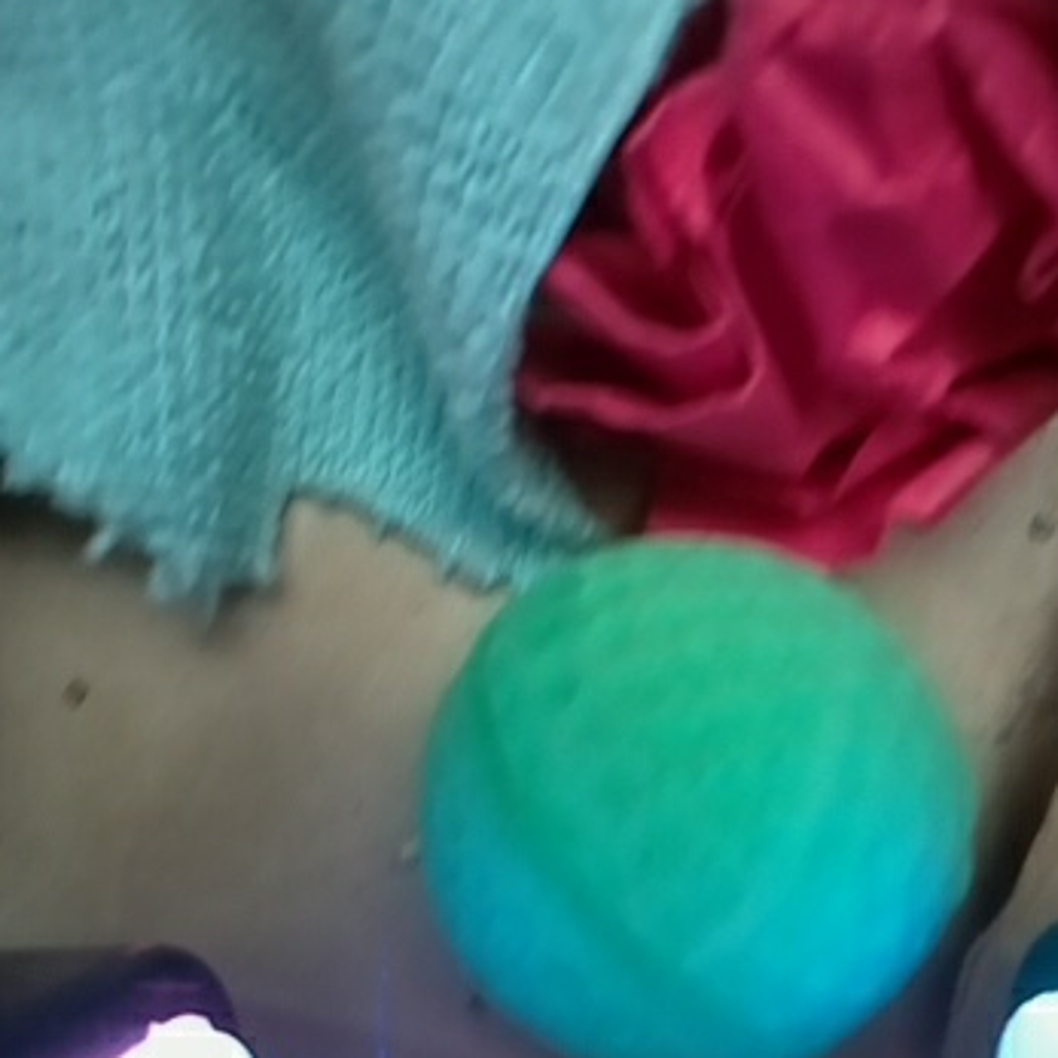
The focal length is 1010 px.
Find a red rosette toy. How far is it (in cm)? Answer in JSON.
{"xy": [952, 190], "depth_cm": 5.5}
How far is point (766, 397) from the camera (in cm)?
6.6
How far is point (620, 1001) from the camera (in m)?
0.063
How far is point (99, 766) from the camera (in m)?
0.090
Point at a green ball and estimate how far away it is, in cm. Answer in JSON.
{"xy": [699, 812], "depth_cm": 6.1}
